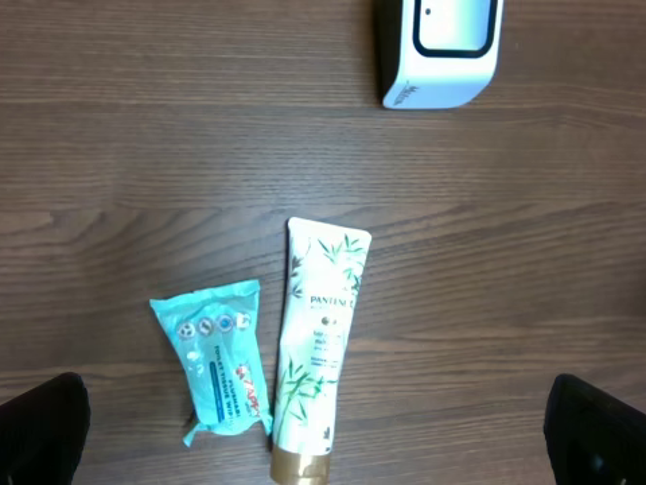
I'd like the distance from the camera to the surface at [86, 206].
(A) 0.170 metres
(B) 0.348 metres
(B)
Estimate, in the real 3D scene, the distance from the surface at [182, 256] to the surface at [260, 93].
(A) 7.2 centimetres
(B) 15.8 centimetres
(B)
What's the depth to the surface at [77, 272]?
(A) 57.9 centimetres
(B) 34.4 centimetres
(B)
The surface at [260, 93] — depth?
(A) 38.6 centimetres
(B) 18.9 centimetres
(A)
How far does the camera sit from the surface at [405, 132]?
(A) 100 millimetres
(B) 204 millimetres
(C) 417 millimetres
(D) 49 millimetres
(C)
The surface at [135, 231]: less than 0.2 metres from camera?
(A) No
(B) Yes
(A)
